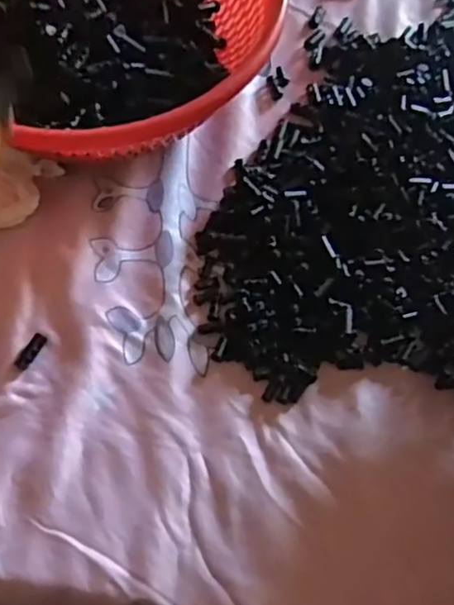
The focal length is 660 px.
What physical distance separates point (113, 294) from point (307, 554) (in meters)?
0.205

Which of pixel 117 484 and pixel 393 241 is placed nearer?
pixel 117 484

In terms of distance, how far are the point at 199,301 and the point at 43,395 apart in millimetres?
117

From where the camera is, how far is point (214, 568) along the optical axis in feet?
1.238

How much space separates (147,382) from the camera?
42.2cm

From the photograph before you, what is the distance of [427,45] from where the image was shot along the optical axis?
1.665 ft

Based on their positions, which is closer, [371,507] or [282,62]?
[371,507]

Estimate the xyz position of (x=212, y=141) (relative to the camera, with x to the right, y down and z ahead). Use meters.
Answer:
(-0.010, -0.119, 0.489)

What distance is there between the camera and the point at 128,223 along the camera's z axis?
46.3 centimetres

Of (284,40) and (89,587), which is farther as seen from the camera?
(284,40)

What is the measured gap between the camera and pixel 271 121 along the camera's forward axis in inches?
19.60

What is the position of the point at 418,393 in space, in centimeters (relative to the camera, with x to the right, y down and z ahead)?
(12.2, 5.9, 42.1)

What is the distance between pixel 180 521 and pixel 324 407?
4.43 inches

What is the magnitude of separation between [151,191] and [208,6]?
15.1cm

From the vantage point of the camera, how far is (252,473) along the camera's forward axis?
0.398 metres

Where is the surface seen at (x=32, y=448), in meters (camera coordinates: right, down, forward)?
(-0.119, 0.089, 0.399)

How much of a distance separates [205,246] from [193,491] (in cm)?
16.5

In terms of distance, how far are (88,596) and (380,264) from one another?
0.892ft

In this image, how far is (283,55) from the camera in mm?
523

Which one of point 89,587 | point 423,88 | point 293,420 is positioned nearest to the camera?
point 89,587

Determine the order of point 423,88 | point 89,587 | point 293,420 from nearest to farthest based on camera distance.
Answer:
point 89,587 < point 293,420 < point 423,88

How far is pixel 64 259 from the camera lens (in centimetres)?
44.9

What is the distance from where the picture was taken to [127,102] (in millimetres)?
432
